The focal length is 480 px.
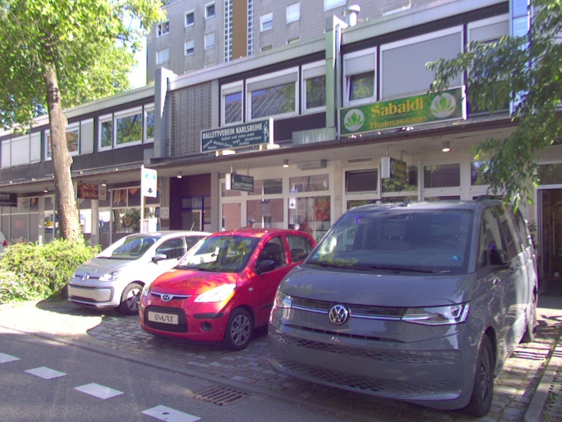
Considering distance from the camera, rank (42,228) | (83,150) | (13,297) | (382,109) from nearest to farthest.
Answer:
(13,297), (382,109), (83,150), (42,228)

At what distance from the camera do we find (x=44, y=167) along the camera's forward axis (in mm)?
23337

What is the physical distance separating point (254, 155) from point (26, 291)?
23.3 feet

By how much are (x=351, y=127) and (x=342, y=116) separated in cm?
40

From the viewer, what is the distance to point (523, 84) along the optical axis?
270 inches

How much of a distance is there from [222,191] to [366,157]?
5383mm

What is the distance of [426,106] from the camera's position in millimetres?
11555

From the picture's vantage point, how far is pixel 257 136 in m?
14.0

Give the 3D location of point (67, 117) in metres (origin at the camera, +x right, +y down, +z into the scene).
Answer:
(-5.89, -2.53, 12.66)

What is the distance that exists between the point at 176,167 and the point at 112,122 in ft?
21.9

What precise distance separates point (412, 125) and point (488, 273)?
25.3 ft

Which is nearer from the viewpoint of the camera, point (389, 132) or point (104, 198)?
point (389, 132)

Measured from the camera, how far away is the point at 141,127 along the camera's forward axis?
23.5 m

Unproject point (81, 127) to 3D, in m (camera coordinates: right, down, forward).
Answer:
(-9.51, -3.89, 21.94)

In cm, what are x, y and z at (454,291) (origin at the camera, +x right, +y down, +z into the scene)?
(134, 62, 402)

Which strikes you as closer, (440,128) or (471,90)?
(471,90)

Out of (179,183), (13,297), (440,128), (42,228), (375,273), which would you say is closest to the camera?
(375,273)

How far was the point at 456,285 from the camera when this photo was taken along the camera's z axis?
13.4 ft

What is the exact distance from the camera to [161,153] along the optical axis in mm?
18231

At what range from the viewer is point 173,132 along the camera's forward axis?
18.8 meters

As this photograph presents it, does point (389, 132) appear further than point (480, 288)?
Yes

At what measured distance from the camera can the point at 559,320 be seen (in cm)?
836

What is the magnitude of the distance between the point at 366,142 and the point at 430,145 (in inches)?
68.9
